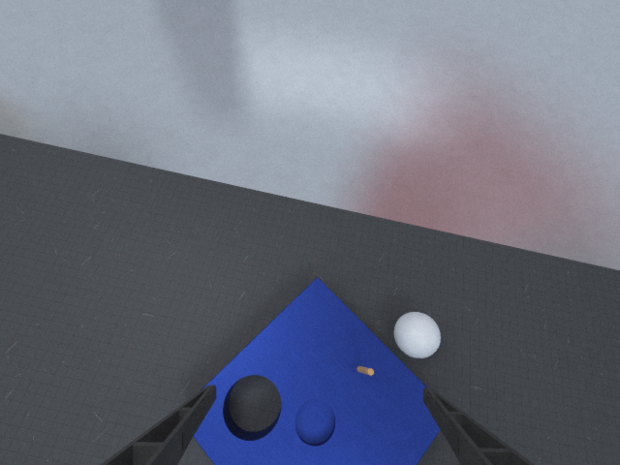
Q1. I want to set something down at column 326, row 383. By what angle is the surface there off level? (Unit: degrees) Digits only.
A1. 0

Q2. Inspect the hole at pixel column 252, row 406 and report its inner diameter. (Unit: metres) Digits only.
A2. 0.045

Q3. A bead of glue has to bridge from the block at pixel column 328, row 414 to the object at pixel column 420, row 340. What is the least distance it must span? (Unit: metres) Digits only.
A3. 0.009

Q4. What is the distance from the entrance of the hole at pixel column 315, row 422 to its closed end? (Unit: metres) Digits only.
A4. 0.006

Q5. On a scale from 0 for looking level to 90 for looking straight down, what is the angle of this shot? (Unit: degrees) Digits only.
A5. 68

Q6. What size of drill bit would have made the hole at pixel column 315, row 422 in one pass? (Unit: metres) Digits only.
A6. 0.032

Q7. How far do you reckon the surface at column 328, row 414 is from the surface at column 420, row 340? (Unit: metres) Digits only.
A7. 0.097

